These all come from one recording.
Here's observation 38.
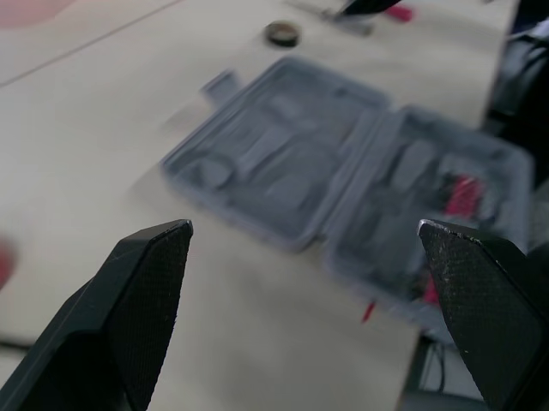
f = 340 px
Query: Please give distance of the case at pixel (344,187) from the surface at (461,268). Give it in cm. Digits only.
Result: 17.5
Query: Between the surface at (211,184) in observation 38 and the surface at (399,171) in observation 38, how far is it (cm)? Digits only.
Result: 14.9
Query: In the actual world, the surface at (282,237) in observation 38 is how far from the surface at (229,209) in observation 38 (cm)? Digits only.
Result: 3.9
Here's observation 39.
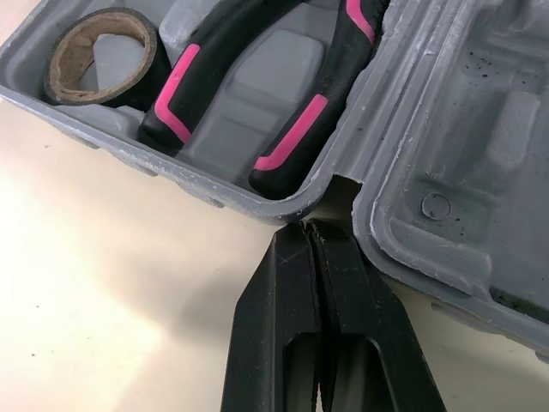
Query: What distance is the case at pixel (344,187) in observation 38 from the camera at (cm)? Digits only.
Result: 25.4
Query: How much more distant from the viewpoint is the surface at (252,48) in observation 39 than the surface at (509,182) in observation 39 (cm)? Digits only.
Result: 2.1
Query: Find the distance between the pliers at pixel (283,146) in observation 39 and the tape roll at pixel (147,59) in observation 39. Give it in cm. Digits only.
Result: 5.7
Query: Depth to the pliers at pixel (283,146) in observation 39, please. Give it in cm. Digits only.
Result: 9.0
